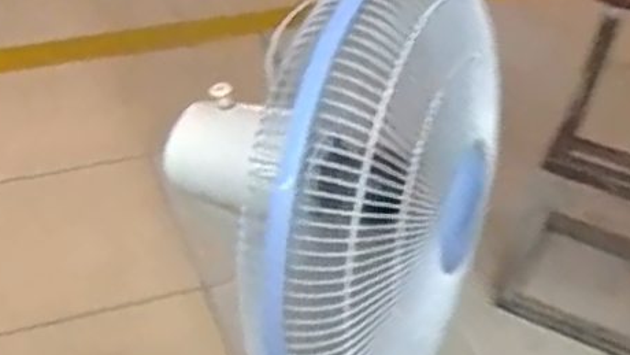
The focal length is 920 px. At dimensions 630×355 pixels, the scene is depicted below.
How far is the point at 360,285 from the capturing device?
2.318 feet

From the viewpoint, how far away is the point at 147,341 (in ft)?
5.431

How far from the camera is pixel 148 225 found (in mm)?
1791

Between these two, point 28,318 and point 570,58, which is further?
point 570,58

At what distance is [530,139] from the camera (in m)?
1.928

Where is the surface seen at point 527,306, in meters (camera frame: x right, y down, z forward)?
(0.388, 0.234, 1.766)

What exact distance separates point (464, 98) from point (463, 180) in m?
0.072

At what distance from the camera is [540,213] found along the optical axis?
1.800 m

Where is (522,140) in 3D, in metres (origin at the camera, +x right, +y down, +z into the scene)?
(0.420, -0.077, 1.931)

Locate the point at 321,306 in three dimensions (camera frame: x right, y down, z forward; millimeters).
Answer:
(4, 94, 690)

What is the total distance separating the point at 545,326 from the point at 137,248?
76.6cm

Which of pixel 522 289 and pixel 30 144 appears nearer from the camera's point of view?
pixel 522 289

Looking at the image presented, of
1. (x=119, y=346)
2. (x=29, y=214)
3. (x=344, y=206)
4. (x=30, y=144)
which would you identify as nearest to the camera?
(x=344, y=206)

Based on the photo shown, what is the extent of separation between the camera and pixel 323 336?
28.13 inches

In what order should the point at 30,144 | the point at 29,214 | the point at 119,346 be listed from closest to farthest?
the point at 119,346, the point at 29,214, the point at 30,144

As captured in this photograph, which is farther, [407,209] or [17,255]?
[17,255]

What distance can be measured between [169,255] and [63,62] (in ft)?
2.597

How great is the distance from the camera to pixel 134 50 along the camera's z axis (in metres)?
2.368

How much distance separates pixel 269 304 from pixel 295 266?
0.039 meters

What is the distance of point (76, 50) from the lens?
95.25 inches

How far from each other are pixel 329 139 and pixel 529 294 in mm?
1196

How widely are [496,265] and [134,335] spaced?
69.0cm

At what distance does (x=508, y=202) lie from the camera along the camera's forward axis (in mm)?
1792
